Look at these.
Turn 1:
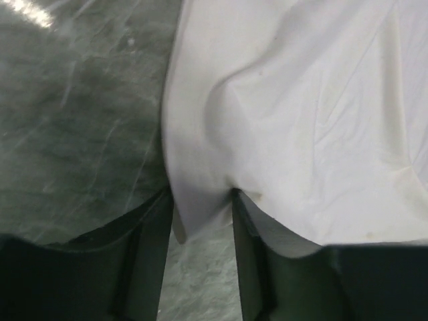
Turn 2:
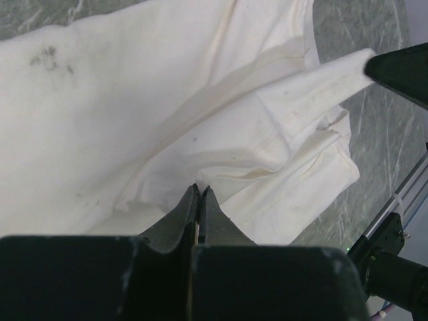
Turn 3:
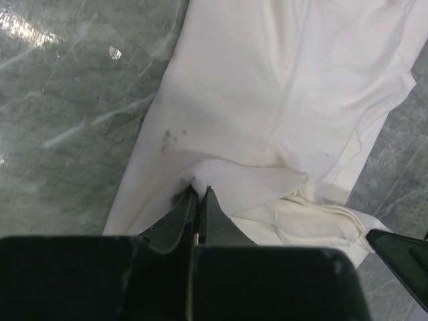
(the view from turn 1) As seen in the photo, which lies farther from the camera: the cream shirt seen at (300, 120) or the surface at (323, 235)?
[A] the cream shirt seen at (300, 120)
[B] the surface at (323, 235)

B

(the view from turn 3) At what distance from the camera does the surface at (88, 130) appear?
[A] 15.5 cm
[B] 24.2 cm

A

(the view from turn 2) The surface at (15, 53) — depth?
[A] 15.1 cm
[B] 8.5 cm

A

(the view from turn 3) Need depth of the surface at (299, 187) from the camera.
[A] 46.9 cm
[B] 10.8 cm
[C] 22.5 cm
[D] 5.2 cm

C

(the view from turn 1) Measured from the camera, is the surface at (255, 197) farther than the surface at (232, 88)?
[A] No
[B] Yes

B

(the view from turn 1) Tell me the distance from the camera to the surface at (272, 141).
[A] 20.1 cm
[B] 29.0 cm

A

